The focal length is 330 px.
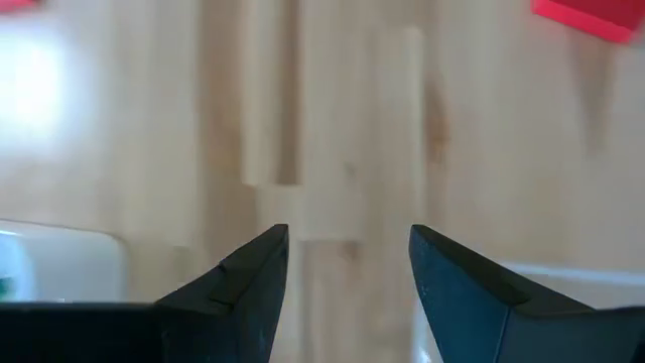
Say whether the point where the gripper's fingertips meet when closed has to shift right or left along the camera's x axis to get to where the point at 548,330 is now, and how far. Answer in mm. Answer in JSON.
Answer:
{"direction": "right", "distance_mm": 26}

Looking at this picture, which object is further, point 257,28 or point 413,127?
point 257,28

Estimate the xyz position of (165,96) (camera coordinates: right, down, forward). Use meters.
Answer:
(-0.130, -0.072, 0.266)

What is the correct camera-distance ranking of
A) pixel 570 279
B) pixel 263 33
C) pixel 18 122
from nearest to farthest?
pixel 570 279, pixel 263 33, pixel 18 122

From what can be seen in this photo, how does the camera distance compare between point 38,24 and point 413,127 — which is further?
point 38,24

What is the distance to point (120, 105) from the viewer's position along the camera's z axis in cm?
27.3

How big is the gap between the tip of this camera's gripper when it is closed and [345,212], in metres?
0.125

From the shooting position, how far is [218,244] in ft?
0.823

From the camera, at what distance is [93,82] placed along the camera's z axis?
0.917ft

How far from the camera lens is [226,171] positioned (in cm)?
25.3

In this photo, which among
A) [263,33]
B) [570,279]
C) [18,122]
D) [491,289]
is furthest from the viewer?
[18,122]

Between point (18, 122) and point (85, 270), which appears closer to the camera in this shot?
point (85, 270)

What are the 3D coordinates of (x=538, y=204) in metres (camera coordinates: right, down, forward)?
(0.140, 0.013, 0.211)

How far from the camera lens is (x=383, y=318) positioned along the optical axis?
22.6 cm

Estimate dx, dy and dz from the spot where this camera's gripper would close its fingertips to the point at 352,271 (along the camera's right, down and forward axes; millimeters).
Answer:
(10, 43, 122)

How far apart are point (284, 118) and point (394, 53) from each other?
9.2 cm

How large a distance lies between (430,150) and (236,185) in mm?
145

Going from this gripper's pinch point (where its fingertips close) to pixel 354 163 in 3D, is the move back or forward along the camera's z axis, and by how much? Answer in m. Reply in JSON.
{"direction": "forward", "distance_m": 0.125}

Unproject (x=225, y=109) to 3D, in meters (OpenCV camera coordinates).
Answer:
(-0.078, -0.059, 0.256)

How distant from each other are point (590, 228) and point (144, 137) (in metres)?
0.330

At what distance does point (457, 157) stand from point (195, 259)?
0.684ft

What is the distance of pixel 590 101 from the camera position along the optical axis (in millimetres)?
209

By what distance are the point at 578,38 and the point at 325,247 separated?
22.0cm

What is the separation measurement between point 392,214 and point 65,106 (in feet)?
0.966

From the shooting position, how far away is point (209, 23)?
26.2 centimetres

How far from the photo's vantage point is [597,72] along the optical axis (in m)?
0.209

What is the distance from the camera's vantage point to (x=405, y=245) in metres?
0.226
